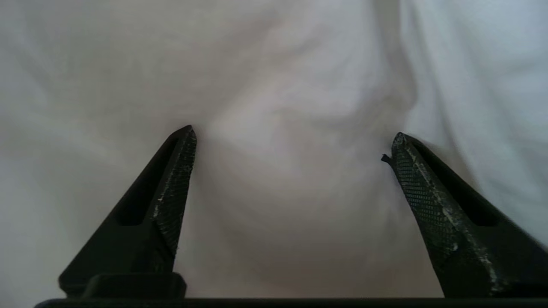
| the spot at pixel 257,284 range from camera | 15.0 cm |
